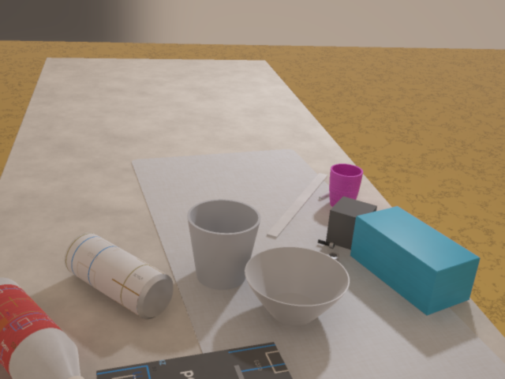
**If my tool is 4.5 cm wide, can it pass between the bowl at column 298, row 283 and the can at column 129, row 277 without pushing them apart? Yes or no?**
Yes.

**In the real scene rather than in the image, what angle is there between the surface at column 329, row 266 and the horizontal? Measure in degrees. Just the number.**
62

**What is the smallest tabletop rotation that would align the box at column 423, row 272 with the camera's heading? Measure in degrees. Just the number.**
32

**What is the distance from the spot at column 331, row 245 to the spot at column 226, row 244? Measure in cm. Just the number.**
19.2

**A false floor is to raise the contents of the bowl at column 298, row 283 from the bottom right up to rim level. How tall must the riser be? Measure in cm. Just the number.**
4.6

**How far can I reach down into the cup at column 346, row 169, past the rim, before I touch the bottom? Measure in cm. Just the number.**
5.3

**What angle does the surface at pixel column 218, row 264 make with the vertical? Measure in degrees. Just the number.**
9

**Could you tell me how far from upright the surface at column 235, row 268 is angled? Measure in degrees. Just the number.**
9

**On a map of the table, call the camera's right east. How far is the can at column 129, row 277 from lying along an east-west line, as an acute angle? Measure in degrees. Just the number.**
39

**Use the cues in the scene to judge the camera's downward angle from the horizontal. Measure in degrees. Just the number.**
26

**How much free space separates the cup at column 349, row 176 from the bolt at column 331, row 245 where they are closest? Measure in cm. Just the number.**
10.9

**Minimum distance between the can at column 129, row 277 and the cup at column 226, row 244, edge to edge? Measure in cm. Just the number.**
4.7

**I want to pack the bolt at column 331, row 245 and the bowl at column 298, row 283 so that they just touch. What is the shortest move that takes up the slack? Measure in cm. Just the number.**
10.5

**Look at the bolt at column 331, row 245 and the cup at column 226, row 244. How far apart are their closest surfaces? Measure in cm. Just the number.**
12.1

